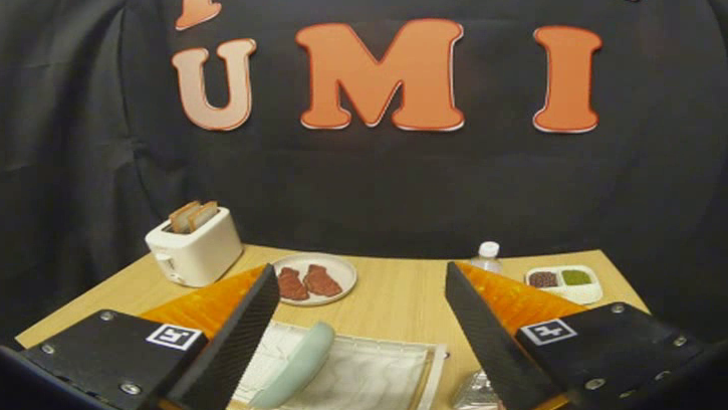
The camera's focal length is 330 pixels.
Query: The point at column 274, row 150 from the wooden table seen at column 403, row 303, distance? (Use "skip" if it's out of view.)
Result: 51.4 cm
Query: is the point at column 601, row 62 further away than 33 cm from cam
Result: Yes
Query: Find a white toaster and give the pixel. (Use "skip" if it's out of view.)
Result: column 194, row 248
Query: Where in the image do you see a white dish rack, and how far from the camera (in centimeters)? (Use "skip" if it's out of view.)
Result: skip
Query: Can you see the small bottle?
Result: Yes
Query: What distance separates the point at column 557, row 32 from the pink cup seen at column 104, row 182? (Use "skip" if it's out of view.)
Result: skip
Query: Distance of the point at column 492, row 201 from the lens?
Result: 71.7 cm
